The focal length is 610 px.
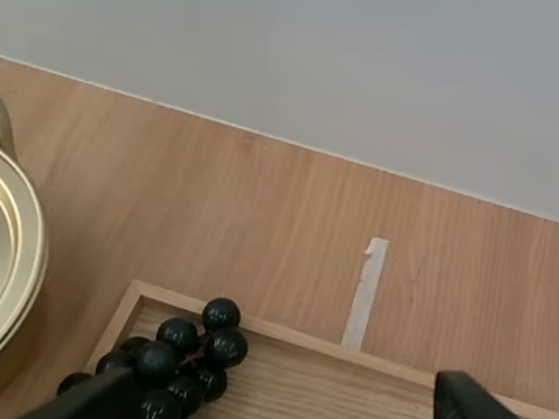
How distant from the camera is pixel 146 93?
1.512 feet

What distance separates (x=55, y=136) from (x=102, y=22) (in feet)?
0.281

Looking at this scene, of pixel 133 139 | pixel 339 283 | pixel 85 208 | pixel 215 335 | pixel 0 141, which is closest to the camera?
pixel 215 335

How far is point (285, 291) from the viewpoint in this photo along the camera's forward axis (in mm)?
380

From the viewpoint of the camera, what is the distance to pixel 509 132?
0.370m

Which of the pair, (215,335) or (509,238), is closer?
(215,335)

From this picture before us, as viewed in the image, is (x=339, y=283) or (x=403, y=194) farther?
(x=403, y=194)

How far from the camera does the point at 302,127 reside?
434 millimetres

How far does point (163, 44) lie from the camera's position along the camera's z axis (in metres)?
0.415

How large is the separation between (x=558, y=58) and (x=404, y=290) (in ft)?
0.544

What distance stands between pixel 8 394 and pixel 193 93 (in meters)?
0.226

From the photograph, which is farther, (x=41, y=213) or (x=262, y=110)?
(x=262, y=110)

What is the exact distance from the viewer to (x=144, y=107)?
46.3cm

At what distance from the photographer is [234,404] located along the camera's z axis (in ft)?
1.085

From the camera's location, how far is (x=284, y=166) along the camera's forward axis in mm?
437

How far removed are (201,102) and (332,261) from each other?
0.154 meters

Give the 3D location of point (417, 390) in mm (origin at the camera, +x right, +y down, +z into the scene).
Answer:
(77, 102, 331)

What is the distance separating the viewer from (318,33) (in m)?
0.364

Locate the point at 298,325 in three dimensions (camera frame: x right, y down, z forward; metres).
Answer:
(0.012, 0.071, 0.367)

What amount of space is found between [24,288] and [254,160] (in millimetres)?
188

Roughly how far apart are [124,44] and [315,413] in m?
0.274

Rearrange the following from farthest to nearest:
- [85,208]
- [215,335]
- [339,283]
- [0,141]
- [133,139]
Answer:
[133,139] → [85,208] → [339,283] → [0,141] → [215,335]

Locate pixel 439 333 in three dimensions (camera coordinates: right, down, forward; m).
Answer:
(0.099, 0.077, 0.366)
